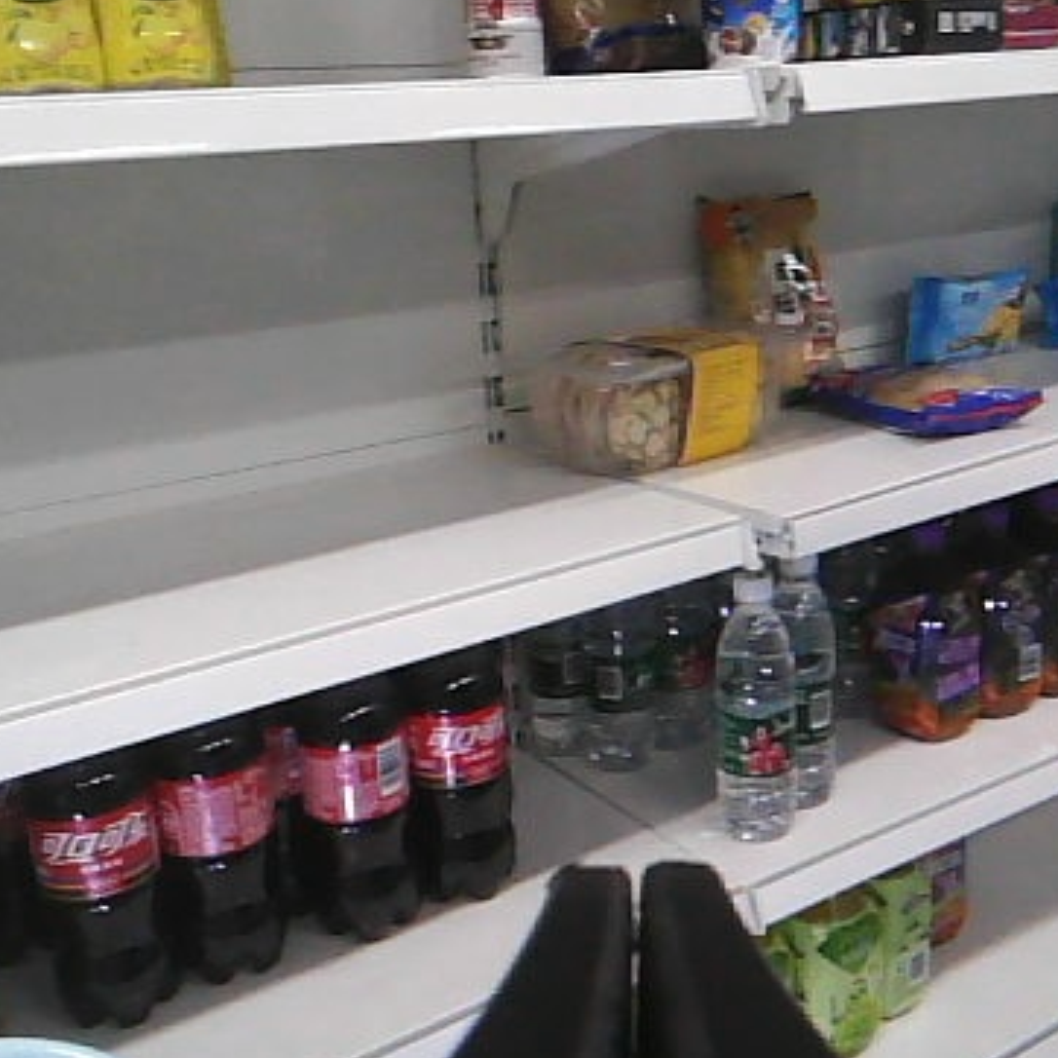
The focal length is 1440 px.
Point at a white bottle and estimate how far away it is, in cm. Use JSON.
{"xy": [758, 653], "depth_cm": 112.1}
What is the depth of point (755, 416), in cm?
116.0
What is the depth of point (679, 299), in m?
1.34
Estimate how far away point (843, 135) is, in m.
1.41
